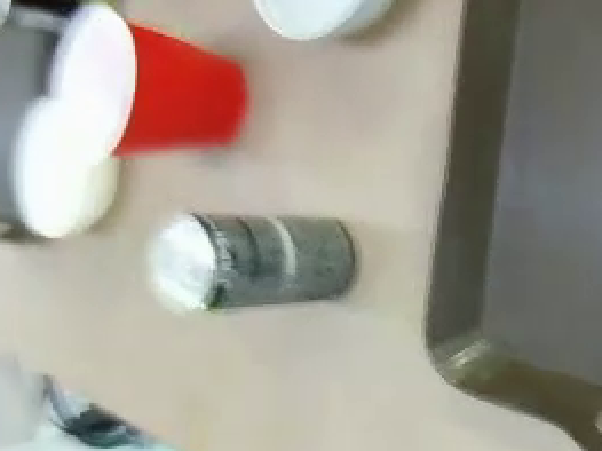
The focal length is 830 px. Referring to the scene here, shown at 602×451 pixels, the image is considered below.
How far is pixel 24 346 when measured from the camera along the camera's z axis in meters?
0.86

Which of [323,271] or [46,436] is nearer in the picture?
[323,271]

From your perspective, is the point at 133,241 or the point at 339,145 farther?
the point at 133,241

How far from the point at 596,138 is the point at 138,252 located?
0.41m

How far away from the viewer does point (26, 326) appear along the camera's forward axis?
856mm

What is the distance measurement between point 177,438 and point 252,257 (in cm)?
26.4

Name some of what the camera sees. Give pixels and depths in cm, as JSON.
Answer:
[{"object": "can", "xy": [255, 262], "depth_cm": 44.4}]

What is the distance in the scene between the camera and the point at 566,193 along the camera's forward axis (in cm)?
39.5

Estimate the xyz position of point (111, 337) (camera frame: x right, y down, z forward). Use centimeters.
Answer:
(-16.9, 9.5, 71.8)

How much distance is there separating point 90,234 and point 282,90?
0.28 m

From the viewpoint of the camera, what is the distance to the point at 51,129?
2.304 ft

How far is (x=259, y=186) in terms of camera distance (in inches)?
22.38

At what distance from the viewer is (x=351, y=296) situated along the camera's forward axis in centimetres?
50.5

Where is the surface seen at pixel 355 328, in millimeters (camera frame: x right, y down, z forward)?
(33, 62, 503)

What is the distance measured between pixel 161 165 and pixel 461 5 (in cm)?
29.9

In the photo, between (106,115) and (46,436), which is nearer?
(106,115)

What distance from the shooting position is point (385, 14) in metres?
0.49

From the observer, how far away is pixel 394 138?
482 mm
